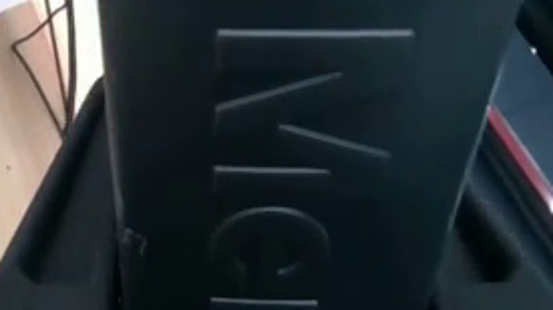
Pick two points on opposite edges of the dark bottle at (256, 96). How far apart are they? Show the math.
True span ≈ 3.4 cm
Edges: (107, 96), (487, 96)
Span in the image = 487 - 107 = 380 px
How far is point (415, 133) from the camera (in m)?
0.060
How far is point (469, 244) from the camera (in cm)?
8.7
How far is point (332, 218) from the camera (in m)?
0.066
